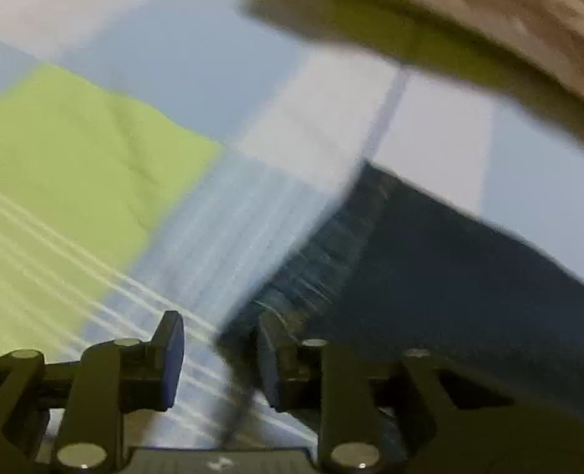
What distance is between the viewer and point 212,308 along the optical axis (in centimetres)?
18.7

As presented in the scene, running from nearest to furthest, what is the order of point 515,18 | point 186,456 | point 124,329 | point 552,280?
point 186,456 → point 124,329 → point 552,280 → point 515,18

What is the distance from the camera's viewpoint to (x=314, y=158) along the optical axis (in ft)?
0.82

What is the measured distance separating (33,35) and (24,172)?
13.8 cm

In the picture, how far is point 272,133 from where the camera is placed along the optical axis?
0.837 ft

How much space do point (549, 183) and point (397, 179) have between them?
0.390ft

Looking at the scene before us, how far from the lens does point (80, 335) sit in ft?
0.54

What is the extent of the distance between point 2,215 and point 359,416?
0.610 feet

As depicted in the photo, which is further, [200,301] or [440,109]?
[440,109]

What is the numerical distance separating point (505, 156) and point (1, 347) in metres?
0.30

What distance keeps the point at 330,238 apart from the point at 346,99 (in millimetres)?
111

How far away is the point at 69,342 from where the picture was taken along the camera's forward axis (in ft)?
0.53

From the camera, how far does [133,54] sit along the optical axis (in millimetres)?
276

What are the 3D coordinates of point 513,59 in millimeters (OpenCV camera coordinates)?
(200, -150, 358)

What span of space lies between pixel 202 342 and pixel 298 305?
0.04 m

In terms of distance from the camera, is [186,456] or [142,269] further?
[142,269]

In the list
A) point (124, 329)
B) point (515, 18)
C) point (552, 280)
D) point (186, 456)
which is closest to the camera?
point (186, 456)

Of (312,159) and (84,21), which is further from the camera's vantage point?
(84,21)

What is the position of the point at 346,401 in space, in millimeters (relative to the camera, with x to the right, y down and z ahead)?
(11, 30, 82)

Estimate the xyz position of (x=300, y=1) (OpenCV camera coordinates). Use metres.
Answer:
(0.012, -0.190, 0.348)

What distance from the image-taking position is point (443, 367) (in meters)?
0.10

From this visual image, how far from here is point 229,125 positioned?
9.90 inches

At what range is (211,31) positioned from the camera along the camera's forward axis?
1.001ft
